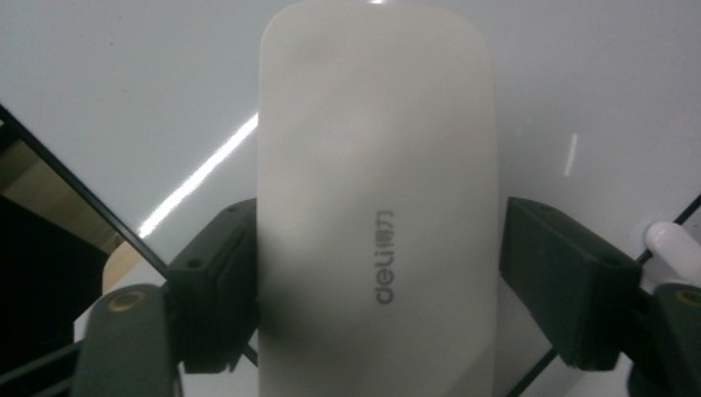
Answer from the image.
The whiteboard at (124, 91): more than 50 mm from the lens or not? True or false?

true

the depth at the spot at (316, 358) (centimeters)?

8.5 cm

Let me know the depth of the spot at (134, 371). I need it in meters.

0.050 m

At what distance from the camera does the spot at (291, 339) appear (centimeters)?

8.5 cm

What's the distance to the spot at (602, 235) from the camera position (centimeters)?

12.7 cm

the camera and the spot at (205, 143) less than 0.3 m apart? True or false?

true

